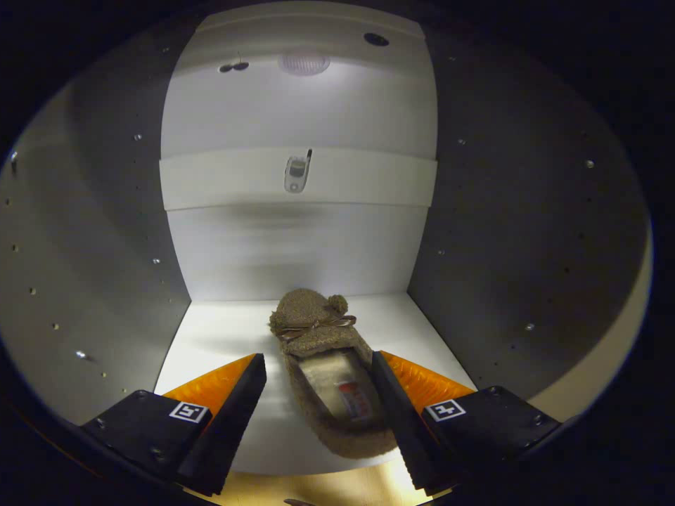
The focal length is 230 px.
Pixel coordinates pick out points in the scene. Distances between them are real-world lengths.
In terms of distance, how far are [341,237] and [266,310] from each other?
0.502 feet

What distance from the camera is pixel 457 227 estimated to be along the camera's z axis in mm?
243

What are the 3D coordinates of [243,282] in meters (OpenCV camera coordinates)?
(-0.130, 0.047, 0.300)

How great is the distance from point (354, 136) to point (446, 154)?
11.6 centimetres

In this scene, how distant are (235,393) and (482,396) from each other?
11.4 cm

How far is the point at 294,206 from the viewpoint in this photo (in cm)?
26.0

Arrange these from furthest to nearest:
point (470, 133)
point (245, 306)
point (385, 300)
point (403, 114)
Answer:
1. point (385, 300)
2. point (245, 306)
3. point (403, 114)
4. point (470, 133)

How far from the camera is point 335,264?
1.030 ft

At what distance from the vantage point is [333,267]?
31.6cm

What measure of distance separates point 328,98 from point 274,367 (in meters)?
0.34

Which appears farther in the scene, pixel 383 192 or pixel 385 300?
pixel 385 300

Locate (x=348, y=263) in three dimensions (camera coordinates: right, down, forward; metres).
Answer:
(0.015, 0.016, 0.318)

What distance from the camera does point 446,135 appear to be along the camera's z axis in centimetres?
22.8

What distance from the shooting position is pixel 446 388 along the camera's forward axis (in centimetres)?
8.5

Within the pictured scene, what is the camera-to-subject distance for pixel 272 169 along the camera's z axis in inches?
9.17

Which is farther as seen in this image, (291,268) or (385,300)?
(385,300)

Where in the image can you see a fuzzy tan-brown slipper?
(327, 365)

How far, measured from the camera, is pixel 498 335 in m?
0.17
